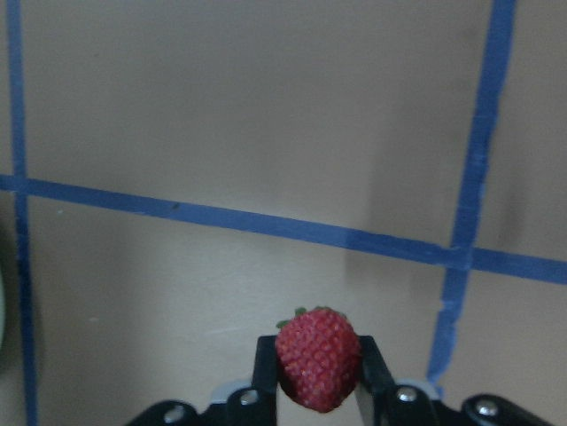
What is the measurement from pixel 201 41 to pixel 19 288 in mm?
187

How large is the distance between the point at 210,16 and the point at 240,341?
0.161 m

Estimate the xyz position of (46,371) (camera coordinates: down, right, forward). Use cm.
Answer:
(9.9, -15.0, 25.8)

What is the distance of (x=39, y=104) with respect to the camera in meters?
0.224

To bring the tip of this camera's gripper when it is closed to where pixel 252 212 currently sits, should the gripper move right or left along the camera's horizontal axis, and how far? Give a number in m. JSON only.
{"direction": "left", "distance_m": 0.028}

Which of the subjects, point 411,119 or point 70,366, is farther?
point 70,366

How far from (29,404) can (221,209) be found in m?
0.196

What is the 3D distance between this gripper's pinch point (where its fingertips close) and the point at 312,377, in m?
0.026

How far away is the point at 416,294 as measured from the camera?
0.616 ft

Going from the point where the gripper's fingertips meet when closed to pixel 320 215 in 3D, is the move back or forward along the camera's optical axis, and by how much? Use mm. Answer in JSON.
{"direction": "forward", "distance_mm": 33}

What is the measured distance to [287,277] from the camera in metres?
0.203

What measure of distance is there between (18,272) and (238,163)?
0.160m

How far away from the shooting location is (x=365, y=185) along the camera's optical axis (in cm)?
18.5

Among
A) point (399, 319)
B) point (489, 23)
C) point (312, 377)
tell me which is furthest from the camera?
point (399, 319)

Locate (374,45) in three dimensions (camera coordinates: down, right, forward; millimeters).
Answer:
(-71, 38, 174)

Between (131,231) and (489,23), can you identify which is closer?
(489,23)

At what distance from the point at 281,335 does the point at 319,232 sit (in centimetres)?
5.9

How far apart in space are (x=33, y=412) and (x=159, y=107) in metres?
0.219

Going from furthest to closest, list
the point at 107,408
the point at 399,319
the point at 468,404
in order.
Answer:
1. the point at 107,408
2. the point at 399,319
3. the point at 468,404

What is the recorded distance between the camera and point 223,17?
0.188 meters

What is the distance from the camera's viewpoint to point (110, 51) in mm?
207

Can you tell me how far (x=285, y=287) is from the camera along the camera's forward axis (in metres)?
0.204

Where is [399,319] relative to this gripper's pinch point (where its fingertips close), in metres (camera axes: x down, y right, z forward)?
(-0.009, 0.041, 0.032)

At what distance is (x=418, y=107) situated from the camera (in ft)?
0.569

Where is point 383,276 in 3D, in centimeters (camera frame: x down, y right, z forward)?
(2.9, 4.6, 19.0)

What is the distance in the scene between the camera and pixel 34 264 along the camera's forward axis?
0.803 ft

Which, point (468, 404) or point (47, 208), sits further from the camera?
point (47, 208)
